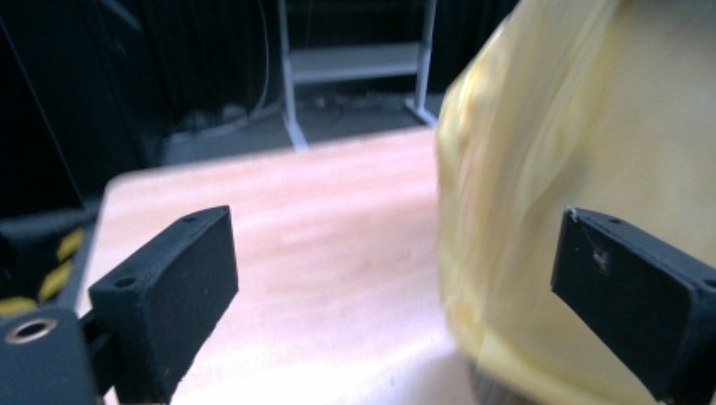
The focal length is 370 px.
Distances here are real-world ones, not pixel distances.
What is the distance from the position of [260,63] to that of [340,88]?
502 millimetres

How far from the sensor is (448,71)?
2179 millimetres

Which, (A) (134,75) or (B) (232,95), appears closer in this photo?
(A) (134,75)

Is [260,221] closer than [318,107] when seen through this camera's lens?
Yes

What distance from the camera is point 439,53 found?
6.861 ft

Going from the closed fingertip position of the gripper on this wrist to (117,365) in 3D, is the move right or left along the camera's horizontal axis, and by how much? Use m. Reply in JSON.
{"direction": "left", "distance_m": 0.050}

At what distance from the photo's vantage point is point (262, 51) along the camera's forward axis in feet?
5.98

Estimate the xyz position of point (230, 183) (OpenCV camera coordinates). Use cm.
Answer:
(-15.8, -2.6, 45.0)

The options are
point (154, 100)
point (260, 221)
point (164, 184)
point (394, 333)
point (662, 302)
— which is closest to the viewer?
point (662, 302)

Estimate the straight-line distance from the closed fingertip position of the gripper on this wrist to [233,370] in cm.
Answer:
21.7

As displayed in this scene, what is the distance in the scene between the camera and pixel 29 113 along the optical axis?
3.275 ft

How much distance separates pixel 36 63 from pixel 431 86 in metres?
1.81

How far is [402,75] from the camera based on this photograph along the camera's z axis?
7.211 feet

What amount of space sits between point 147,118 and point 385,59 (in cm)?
117.8

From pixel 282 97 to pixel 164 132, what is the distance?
601 mm

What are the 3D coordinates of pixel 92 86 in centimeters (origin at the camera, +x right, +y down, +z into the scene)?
(-81.7, -35.9, 111.3)

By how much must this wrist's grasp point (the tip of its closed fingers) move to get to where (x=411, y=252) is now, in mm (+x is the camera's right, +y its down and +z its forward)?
(42, 41, 253)

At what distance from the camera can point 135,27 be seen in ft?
3.86

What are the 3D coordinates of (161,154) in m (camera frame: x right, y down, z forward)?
(-0.877, -0.220, 1.618)

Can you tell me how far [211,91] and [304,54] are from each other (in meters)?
0.54

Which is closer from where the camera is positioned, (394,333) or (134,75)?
(394,333)

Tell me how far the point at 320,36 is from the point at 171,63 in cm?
73.9

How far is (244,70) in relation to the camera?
186.7 cm

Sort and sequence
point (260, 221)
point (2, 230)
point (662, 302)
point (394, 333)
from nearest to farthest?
point (662, 302), point (394, 333), point (260, 221), point (2, 230)

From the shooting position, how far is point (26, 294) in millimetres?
1052

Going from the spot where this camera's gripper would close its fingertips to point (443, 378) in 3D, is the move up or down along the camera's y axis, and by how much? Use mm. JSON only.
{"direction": "down", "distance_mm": 120}

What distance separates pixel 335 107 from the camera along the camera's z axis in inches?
84.12
